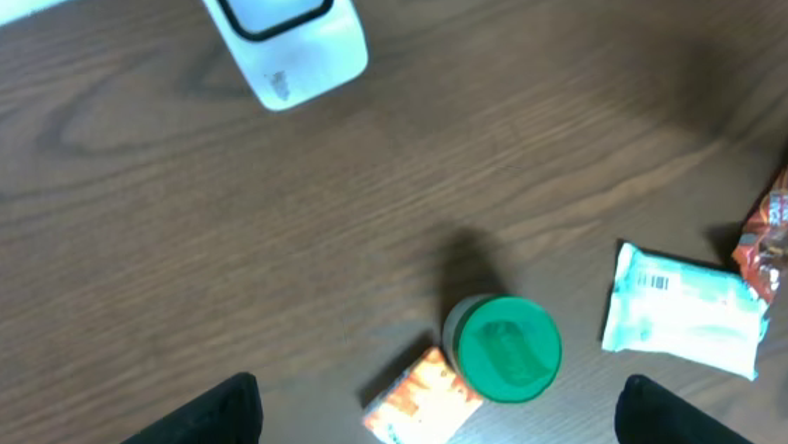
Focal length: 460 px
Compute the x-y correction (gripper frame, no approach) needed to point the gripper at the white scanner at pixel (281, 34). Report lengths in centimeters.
10.4 cm to the left / 6.1 cm up
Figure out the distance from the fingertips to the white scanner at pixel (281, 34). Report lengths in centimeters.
roughly 28.9 cm
